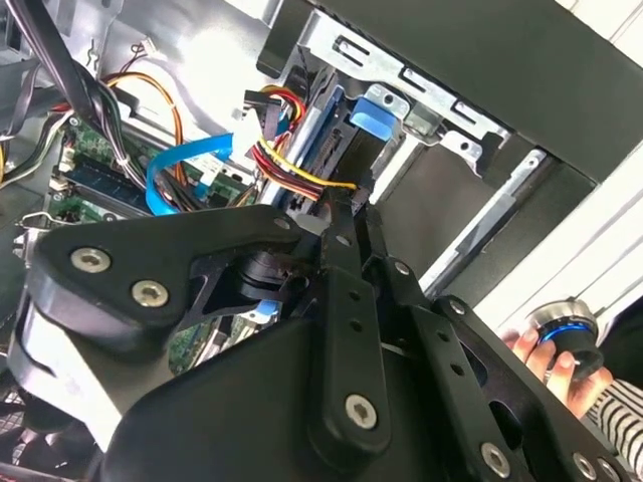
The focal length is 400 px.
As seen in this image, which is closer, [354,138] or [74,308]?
[74,308]

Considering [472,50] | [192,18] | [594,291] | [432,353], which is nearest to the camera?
[432,353]

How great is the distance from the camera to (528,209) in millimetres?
153

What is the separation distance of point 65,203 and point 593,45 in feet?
1.209

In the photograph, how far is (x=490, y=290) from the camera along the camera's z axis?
175mm

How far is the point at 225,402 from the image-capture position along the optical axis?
0.202 feet

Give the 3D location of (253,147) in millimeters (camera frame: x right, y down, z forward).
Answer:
(-26, -37, 160)

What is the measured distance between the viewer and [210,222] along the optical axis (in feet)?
0.314

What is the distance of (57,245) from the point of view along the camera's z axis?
68 millimetres

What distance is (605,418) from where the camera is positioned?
2.145ft

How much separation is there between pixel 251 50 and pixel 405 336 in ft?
0.836

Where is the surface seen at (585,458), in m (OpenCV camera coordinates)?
(0.054, 0.045, 0.080)

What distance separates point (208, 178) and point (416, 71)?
0.587 feet

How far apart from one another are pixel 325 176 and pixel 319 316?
9.6 centimetres

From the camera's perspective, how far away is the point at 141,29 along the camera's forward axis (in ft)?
0.909

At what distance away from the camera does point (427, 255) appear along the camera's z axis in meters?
0.227

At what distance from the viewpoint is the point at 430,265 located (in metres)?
0.178

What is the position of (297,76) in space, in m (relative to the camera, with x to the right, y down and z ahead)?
(-0.014, -0.108, 0.265)

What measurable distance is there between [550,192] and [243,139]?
120 millimetres

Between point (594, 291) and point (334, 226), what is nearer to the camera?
point (334, 226)

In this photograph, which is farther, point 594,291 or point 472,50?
point 594,291

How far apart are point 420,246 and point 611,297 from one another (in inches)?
11.43

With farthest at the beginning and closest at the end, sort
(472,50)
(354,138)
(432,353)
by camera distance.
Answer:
1. (354,138)
2. (472,50)
3. (432,353)
